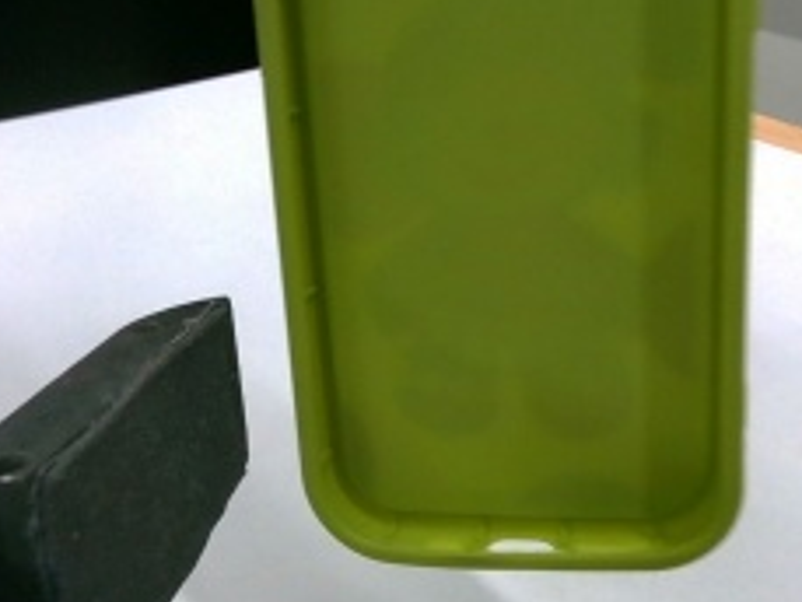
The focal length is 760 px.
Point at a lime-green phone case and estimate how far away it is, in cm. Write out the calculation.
Location: (506, 1)
Edge pixels: (278, 213), (744, 213)
Apparent size = 744 − 278 = 466 px
Physical size ≈ 7.7 cm
Depth = focal length × physical size / apparent size = 760 × 7.7 / 466 = 12.6 cm
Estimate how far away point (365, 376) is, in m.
0.139
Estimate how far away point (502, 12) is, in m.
0.121
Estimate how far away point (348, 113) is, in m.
0.128
